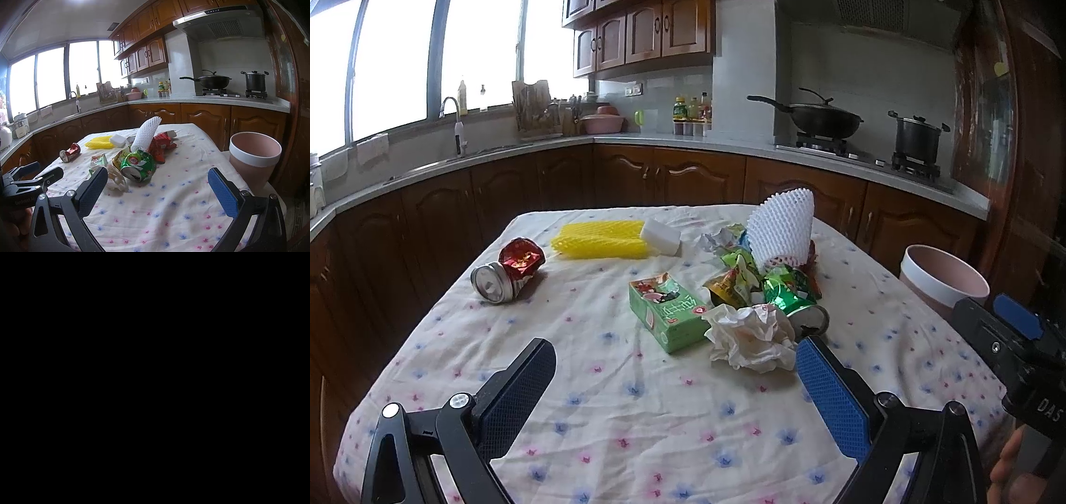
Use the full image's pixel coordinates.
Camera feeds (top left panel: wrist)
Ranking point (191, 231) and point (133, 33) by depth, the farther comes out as point (133, 33).
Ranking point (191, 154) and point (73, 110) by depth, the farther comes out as point (73, 110).
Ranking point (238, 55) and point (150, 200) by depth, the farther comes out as point (238, 55).
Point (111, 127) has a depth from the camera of 155 centimetres.
